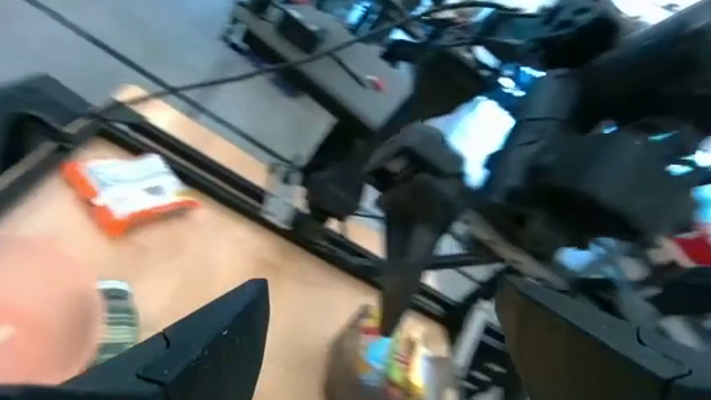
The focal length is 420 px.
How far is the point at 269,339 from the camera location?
0.569m

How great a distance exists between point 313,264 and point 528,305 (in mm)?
662

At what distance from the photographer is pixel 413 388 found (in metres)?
0.523

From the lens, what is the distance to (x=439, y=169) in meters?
0.211

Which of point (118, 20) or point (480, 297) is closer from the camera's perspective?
point (480, 297)

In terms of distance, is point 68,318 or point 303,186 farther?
point 303,186

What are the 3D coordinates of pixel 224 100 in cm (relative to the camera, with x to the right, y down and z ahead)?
(-82.6, -62.5, 264.7)

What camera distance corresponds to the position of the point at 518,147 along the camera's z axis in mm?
257

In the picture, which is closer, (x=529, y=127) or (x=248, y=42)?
(x=529, y=127)

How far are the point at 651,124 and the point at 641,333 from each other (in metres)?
0.198

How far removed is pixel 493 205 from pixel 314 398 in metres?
0.428

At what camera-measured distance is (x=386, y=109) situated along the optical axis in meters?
1.127

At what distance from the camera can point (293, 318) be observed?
0.621 m

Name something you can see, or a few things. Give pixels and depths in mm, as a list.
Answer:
- orange packet (128,190): 555 mm

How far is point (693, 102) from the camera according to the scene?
0.211m

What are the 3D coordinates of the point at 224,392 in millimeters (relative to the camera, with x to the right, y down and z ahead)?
(-24, 36, 75)

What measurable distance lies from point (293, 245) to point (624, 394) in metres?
0.693

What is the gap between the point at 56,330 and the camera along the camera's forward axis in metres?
0.396
